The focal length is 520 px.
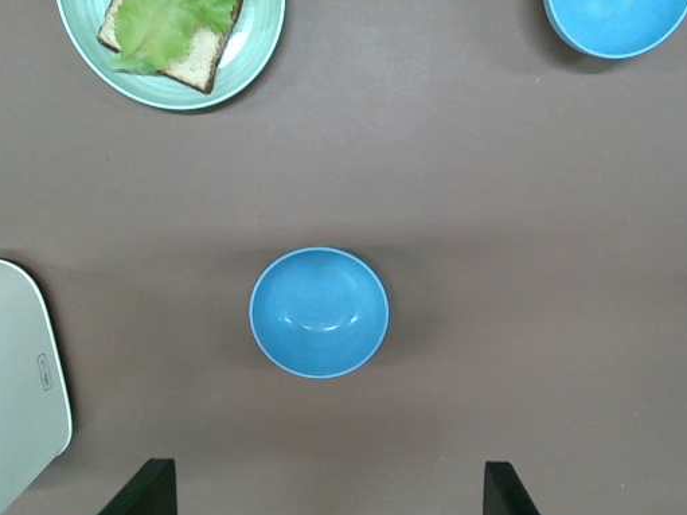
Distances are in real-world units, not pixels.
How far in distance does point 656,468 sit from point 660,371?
12.9 cm

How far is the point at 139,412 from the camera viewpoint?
1.915 feet

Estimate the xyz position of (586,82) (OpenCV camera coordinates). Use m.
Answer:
(0.239, -0.172, 0.505)

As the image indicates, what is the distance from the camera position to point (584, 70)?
0.502 m

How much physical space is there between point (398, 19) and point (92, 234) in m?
0.369

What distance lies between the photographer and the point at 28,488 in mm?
605

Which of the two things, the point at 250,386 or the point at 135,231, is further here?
the point at 250,386

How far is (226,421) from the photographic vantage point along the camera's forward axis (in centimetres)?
58.6

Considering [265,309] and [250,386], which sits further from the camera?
[250,386]

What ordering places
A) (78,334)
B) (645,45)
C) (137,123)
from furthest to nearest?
1. (78,334)
2. (137,123)
3. (645,45)

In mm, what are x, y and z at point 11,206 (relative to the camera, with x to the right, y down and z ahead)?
(-331, -51, 532)

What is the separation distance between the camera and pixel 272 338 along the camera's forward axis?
0.526m

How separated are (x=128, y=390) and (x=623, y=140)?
1.926ft

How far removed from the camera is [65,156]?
20.52 inches

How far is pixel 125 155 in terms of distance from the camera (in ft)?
1.710

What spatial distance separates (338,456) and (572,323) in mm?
305

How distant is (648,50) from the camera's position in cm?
49.8

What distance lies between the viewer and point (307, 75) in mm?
505

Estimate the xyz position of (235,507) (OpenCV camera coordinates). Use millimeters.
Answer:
(-128, 297, 612)

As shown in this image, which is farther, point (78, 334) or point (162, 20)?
point (78, 334)

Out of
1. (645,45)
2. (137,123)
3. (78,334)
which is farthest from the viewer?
(78,334)

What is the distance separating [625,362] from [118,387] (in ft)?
1.861

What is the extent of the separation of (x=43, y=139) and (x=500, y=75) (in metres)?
0.447
